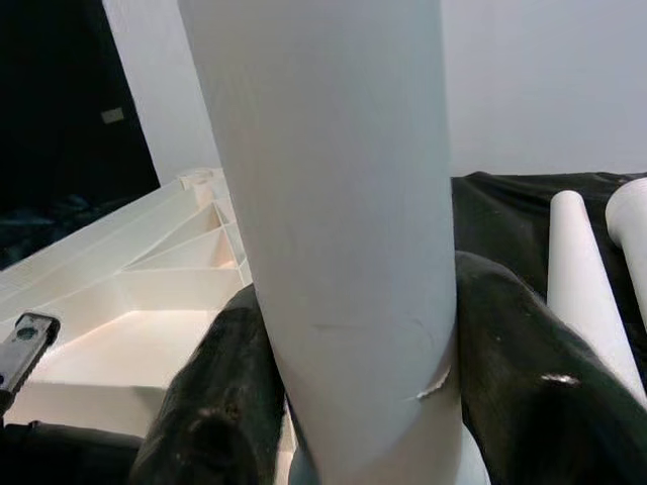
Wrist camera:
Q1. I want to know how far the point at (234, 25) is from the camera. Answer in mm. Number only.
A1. 53

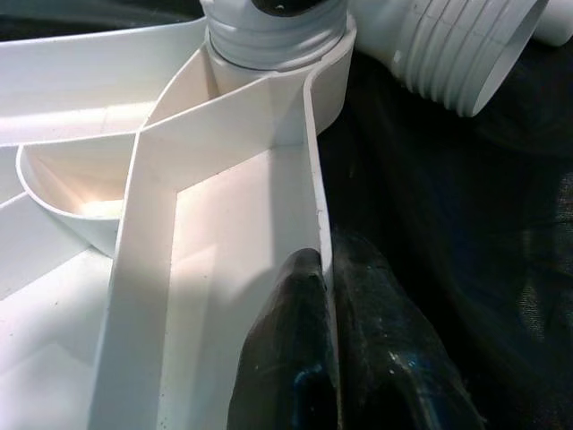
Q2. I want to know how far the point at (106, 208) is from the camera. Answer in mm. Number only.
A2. 166

